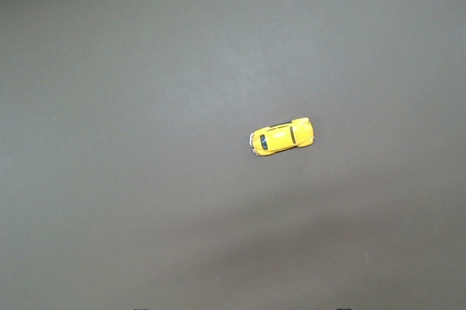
<question>Can I get the width of the yellow beetle car? In mm, please. No need to be exact. Format: JSON</question>
<answer>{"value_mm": 44}</answer>
<question>What length does the yellow beetle car have? In mm, please. No need to be exact. Format: JSON</question>
<answer>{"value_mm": 110}</answer>
<question>Find the depth of the yellow beetle car. In mm, please. No need to be exact. Format: JSON</question>
<answer>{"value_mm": 529}</answer>
